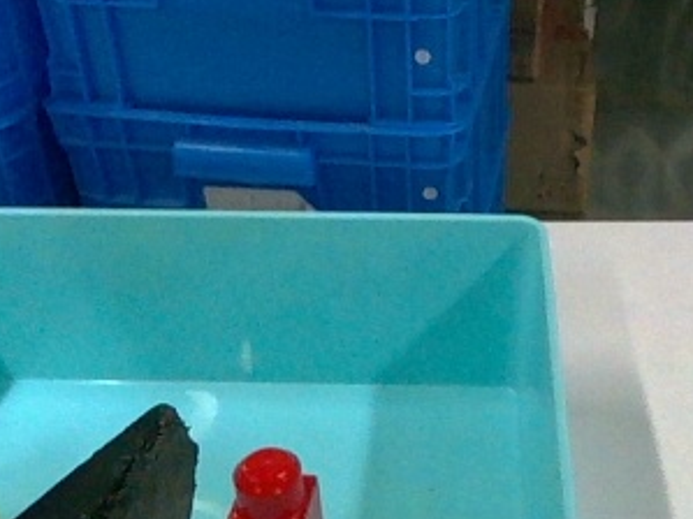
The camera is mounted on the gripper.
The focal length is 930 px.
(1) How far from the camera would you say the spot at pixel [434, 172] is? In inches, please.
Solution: 26.4 in
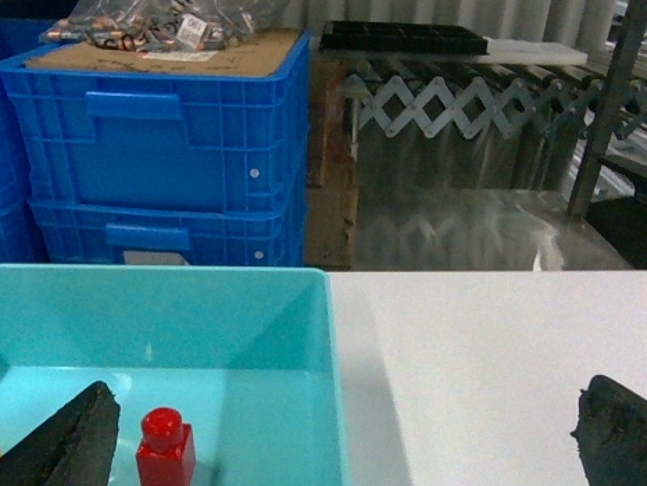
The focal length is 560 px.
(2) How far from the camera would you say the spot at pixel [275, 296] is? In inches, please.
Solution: 17.6 in
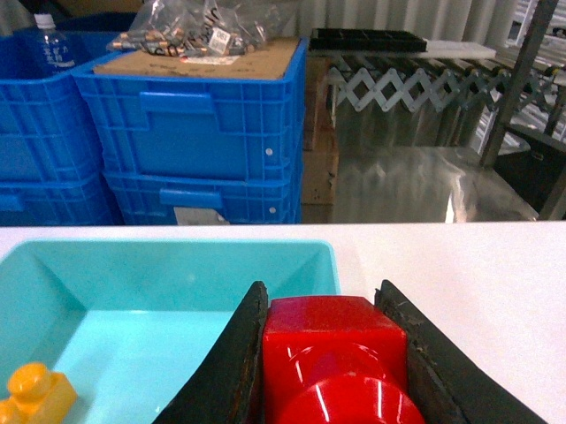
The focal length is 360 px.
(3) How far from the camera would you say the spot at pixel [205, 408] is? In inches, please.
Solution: 2.4 in
